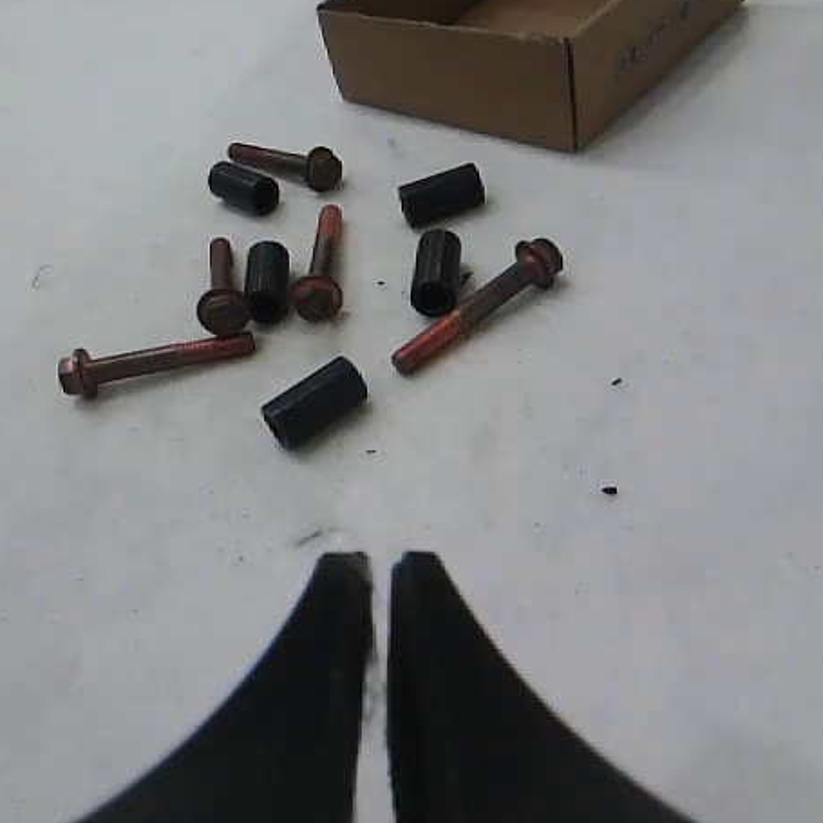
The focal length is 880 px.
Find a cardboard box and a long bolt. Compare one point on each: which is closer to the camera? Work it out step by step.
Cardboard box: at (523, 64), depth ≈ 38.2 cm
Long bolt: at (539, 259), depth ≈ 33.2 cm
Compare the depths: 33.2 < 38.2
Closer to the camera: long bolt
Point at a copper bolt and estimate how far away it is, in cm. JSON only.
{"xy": [319, 295], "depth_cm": 34.3}
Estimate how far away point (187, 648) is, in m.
0.261
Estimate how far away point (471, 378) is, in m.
0.313
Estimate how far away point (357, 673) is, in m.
0.088
